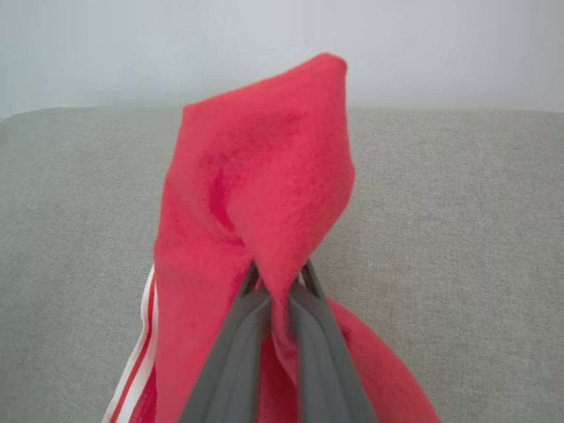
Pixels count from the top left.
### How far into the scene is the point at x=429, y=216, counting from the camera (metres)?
0.244 m

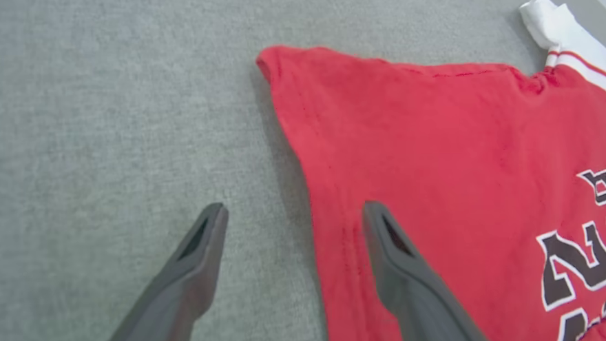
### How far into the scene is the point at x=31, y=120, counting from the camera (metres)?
0.124 m

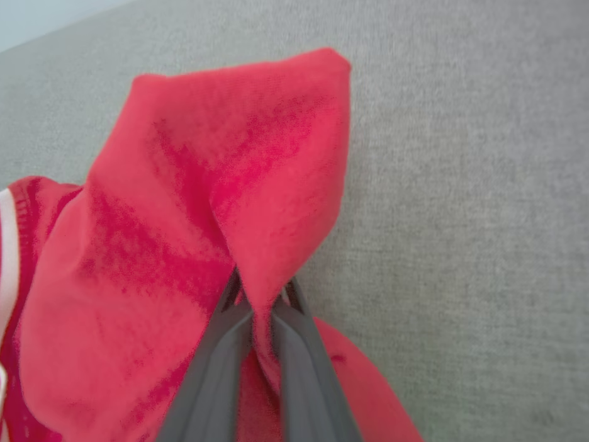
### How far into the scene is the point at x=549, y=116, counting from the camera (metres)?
0.133 m

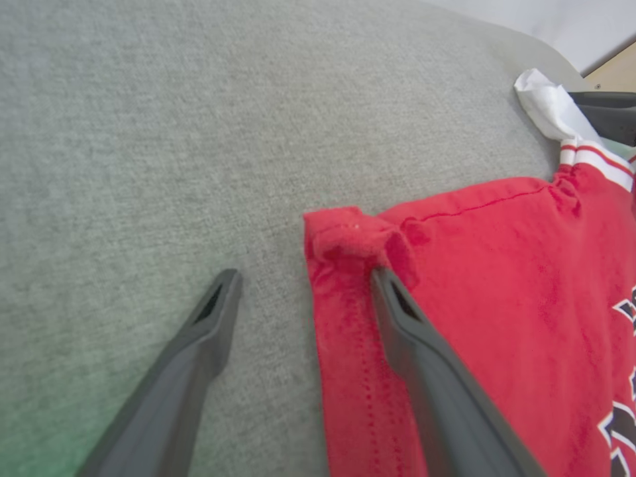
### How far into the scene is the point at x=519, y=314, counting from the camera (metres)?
0.139 m

